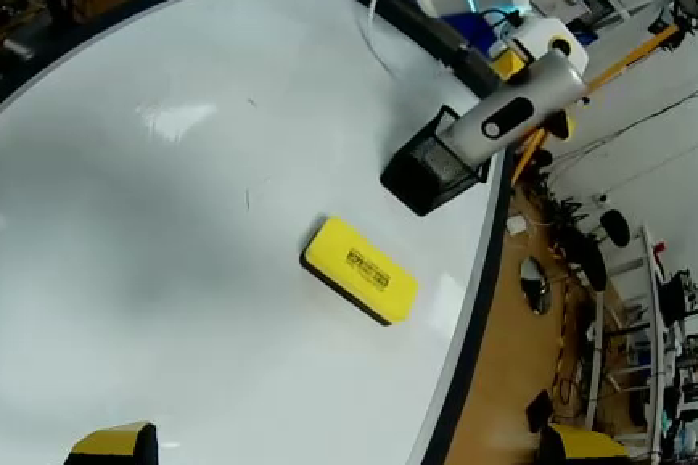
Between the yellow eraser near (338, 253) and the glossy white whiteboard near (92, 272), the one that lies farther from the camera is the yellow eraser.
